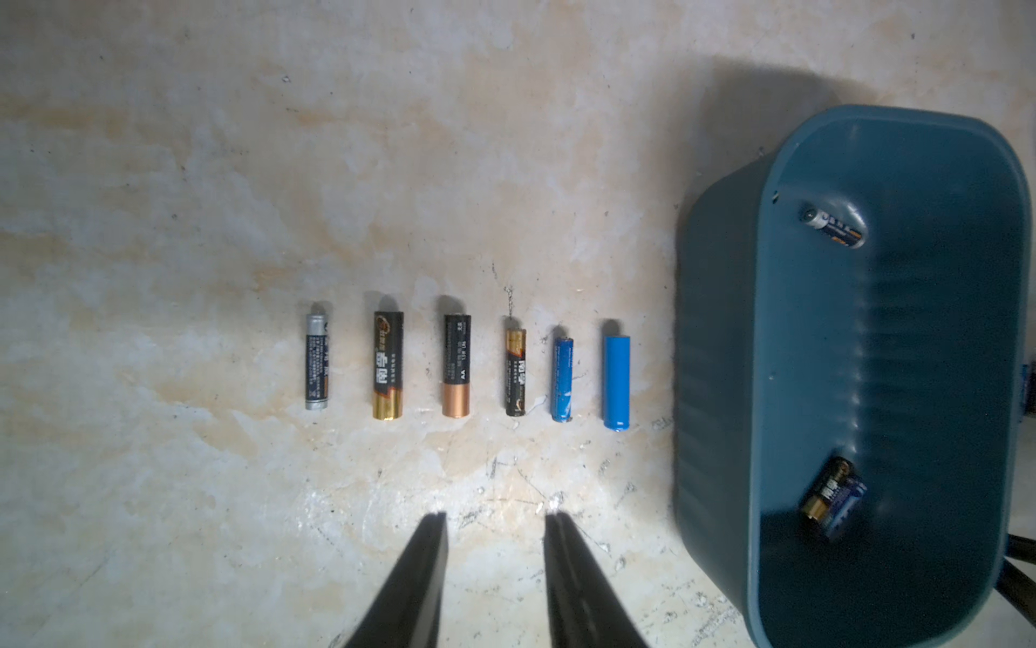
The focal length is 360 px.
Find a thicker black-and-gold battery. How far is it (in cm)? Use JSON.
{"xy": [386, 318], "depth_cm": 17.0}
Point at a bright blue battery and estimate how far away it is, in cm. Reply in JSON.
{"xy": [563, 345], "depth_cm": 19.2}
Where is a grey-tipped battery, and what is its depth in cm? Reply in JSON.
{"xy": [314, 320], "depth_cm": 16.9}
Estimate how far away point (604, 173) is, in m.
0.200
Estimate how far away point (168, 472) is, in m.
0.167
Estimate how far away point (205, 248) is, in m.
0.165
